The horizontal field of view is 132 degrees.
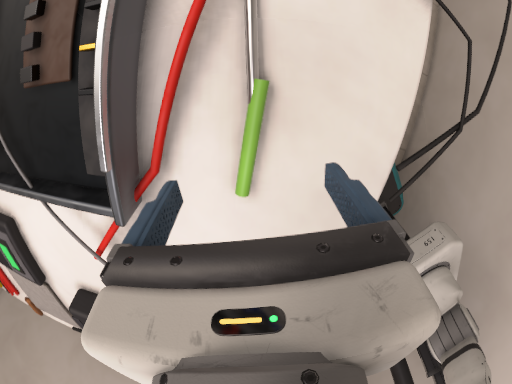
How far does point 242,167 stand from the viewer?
0.28 metres

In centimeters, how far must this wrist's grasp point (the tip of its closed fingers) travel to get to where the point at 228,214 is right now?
18.0

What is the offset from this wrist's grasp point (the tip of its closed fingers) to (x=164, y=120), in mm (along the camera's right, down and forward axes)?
(-101, -75, 67)

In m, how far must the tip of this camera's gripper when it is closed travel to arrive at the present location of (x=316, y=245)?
0.10

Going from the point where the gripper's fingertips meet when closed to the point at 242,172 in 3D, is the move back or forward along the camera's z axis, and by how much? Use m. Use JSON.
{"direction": "forward", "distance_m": 0.115}

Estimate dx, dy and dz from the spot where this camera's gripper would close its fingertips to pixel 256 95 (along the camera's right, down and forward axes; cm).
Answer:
(0.4, -10.0, 6.6)

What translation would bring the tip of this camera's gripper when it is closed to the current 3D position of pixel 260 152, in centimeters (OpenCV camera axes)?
(0.9, -4.4, 12.2)

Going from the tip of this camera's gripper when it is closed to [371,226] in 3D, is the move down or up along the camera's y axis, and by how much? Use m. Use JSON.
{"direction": "down", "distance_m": 0.020}

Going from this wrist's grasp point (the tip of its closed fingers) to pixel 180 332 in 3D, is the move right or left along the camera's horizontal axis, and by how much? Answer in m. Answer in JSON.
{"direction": "left", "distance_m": 0.016}

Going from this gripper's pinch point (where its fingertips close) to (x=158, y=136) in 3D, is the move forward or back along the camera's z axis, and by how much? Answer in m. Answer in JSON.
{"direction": "forward", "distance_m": 0.076}

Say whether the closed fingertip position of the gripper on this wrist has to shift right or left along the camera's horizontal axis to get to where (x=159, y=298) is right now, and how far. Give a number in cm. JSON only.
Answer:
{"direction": "left", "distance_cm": 2.6}

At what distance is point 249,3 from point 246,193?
0.774 feet

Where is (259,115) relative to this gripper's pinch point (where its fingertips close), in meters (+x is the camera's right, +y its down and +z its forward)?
(0.007, -0.080, 0.079)

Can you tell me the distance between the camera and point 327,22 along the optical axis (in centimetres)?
20.0

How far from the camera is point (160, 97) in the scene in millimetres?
242

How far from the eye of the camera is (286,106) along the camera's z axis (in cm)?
25.5

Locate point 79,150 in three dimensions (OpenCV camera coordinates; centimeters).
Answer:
(-25.9, -6.1, 25.0)

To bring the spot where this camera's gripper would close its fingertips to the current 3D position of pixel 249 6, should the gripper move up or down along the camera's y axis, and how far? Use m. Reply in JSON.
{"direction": "up", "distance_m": 0.193}
